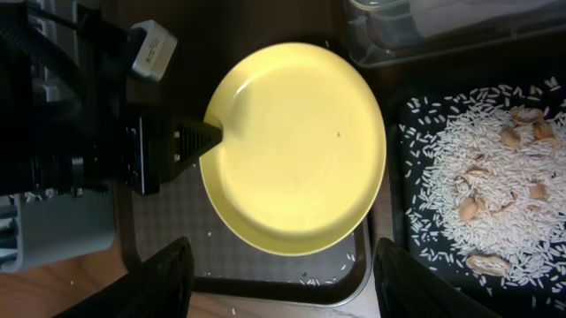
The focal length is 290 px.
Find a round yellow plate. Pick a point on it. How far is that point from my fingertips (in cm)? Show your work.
Where the fingertips would meet: pixel (279, 263), depth ≈ 9.5 cm
Round yellow plate: pixel (297, 145), depth ≈ 27.1 cm
Ahead = object depth − fingertip depth = 27.1 − 9.5 = 17.6 cm
Right of the fingertips ≈ 1.6 cm
Down from the fingertips ≈ -4.7 cm
Straight-line distance = √(ahead² + right² + down²) = √(17.6² + 1.6² + (-4.7)²) = 18.3 cm
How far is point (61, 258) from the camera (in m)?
0.33
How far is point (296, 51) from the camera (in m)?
0.26
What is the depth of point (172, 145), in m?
0.23
